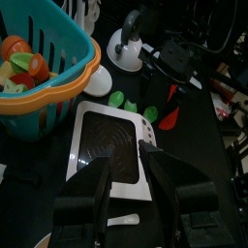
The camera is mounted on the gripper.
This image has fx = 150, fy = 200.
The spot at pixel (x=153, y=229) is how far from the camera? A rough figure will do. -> 26 centimetres
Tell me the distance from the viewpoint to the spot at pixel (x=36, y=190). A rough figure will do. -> 23 centimetres
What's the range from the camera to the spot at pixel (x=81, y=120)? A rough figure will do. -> 28 centimetres
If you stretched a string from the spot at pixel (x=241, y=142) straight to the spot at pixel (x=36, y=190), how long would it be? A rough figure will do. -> 122 centimetres
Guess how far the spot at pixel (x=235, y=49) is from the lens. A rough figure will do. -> 66 centimetres
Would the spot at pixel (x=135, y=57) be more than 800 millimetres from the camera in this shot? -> no
